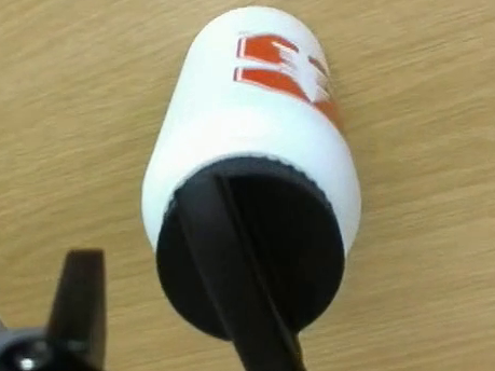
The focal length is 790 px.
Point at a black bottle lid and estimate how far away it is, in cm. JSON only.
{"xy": [249, 241], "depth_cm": 25.4}
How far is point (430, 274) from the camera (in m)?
0.542
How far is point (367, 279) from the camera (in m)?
0.549
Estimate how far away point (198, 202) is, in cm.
25.0
